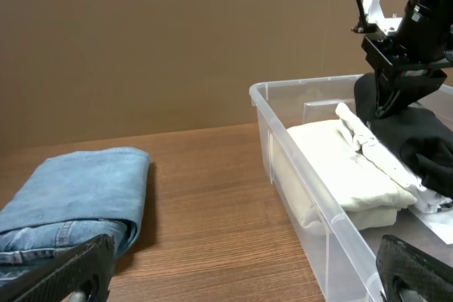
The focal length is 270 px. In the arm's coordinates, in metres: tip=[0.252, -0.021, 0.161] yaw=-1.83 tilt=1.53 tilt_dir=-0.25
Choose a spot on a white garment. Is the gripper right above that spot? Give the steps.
White garment: at (361, 141)
Where the gripper would land: below the image
Error right in the image ≈ 0.145 m
Error up in the image ≈ 0.255 m
Image right, in the arm's axes = (cos(yaw), sin(yaw)) = (cos(-1.83), sin(-1.83)) = (-0.256, -0.967)
Image up, in the arm's axes = (-sin(yaw), cos(yaw)) = (0.967, -0.256)
Move = error right · image right + error up · image up = 0.145 · (-0.256, -0.967) + 0.255 · (0.967, -0.256) = (0.209, -0.205) m
New position = tip + move = (0.252, -0.021) + (0.209, -0.205) = (0.461, -0.226) m
Length of the move = √(0.209² + (-0.205)²) = 0.293 m
Lined up (within 0.02 m)? 0.293 ≥ 0.02, so no
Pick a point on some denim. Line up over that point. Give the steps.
Denim: at (78, 200)
Where the gripper would land: below the image
Error right in the image ≈ -0.214 m
Error up in the image ≈ 0.192 m
Image right, in the arm's axes = (cos(yaw), sin(yaw)) = (cos(-1.83), sin(-1.83)) = (-0.256, -0.967)
Image up, in the arm's axes = (-sin(yaw), cos(yaw)) = (0.967, -0.256)
Move = error right · image right + error up · image up = -0.214 · (-0.256, -0.967) + 0.192 · (0.967, -0.256) = (0.240, 0.158) m
New position = tip + move = (0.252, -0.021) + (0.240, 0.158) = (0.492, 0.137) m
Length of the move = √(0.240² + 0.158²) = 0.287 m
Lined up before moving (within 0.02 m)? 0.287 ≥ 0.02, so no
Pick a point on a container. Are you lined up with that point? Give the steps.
Container: at (296, 101)
Where the gripper would land: below the image
Error right in the image ≈ 0.074 m
Error up in the image ≈ 0.364 m
Image right, in the arm's axes = (cos(yaw), sin(yaw)) = (cos(-1.83), sin(-1.83)) = (-0.256, -0.967)
Image up, in the arm's axes = (-sin(yaw), cos(yaw)) = (0.967, -0.256)
Move = error right · image right + error up · image up = 0.074 · (-0.256, -0.967) + 0.364 · (0.967, -0.256) = (0.333, -0.165) m
New position = tip + move = (0.252, -0.021) + (0.333, -0.165) = (0.585, -0.186) m
Length of the move = √(0.333² + (-0.165)²) = 0.372 m
Lined up (within 0.02 m)? 0.372 ≥ 0.02, so no
